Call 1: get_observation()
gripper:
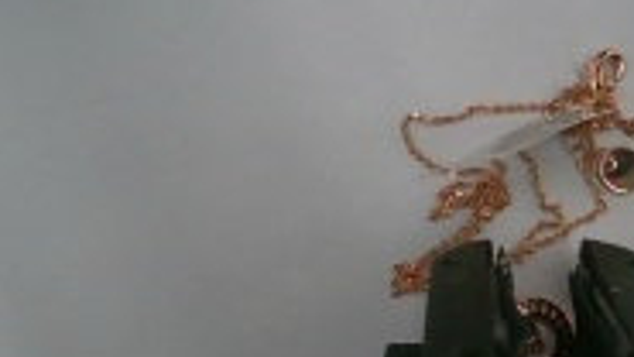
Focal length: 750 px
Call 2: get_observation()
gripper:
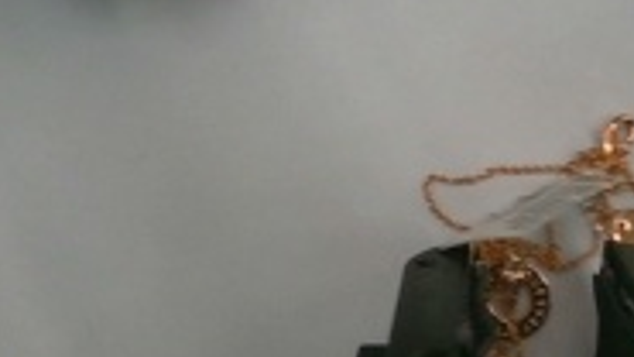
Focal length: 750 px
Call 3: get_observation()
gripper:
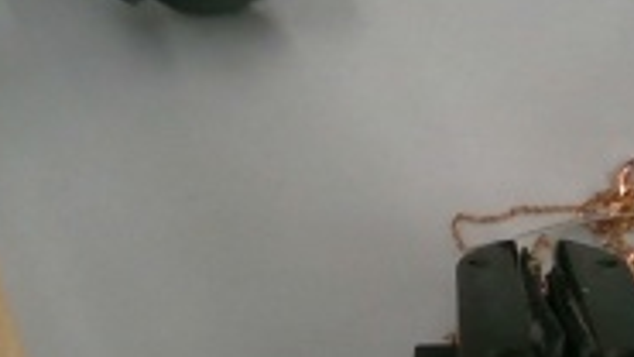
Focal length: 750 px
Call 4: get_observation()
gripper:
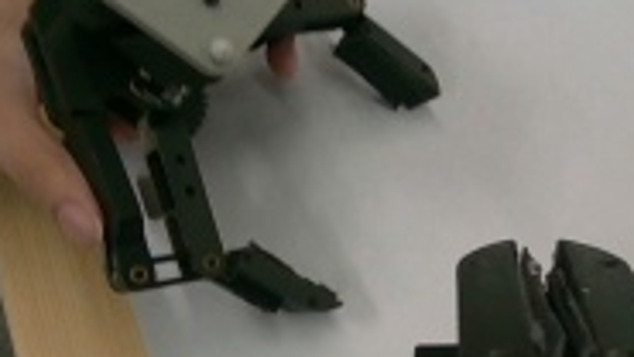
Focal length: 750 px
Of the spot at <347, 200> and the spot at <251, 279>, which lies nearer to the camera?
The spot at <251, 279>.

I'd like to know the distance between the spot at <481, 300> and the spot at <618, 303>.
17 mm.

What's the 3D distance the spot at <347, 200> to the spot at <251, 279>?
60 mm.

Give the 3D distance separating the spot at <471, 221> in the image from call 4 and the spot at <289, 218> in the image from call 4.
71 mm.

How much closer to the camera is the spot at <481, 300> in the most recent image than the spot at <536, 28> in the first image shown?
28 mm.

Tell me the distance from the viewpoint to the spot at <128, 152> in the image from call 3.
153 mm.

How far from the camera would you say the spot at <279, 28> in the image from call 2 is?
136 mm.

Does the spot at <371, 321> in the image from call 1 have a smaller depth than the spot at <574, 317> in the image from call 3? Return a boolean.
False

